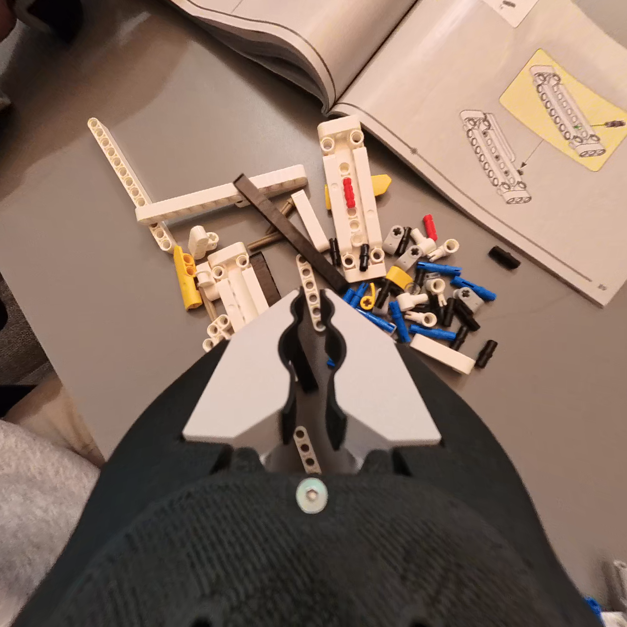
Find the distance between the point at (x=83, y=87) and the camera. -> About 0.180 m from the camera.
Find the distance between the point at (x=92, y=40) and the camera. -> About 0.182 m from the camera.
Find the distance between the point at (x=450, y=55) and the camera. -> About 0.148 m from the camera.
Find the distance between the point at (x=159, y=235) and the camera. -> About 0.163 m from the camera.
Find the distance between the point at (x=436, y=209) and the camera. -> About 0.154 m from the camera.
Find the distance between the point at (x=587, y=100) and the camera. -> About 0.148 m from the camera.
